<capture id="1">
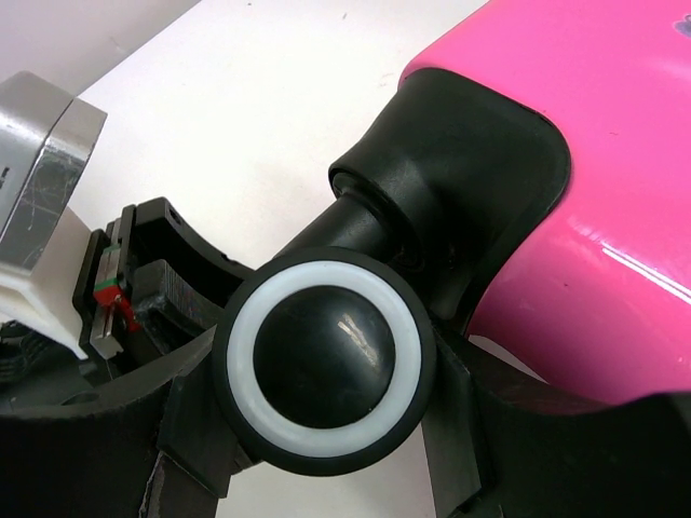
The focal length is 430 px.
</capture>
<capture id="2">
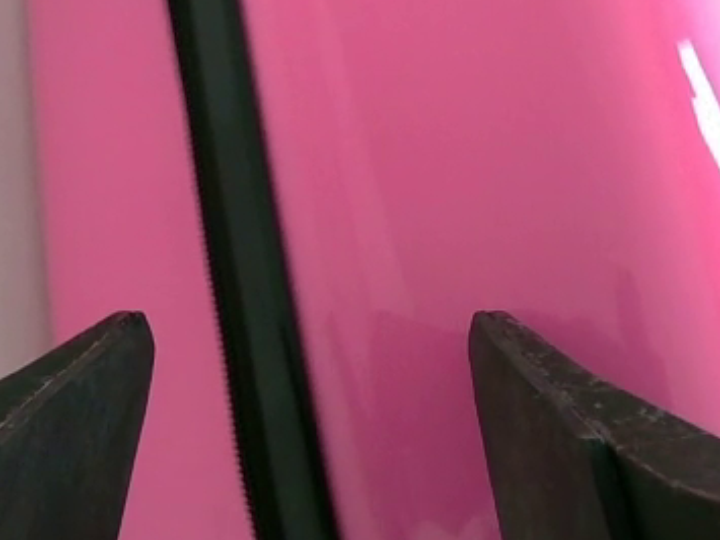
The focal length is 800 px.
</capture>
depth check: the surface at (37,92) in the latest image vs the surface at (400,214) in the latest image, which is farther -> surface at (37,92) in the latest image
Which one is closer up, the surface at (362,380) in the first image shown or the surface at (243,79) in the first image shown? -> surface at (362,380) in the first image shown
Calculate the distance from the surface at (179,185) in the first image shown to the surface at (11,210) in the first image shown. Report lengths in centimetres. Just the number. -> 33.8
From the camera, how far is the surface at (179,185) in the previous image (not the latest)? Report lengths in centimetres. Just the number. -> 44.0
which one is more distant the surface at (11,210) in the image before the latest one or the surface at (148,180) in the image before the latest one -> surface at (148,180) in the image before the latest one
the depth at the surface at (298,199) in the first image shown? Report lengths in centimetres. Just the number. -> 40.6
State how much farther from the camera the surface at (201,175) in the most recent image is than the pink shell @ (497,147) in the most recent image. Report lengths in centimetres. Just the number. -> 3.8
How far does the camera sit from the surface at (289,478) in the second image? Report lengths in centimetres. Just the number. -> 17.1
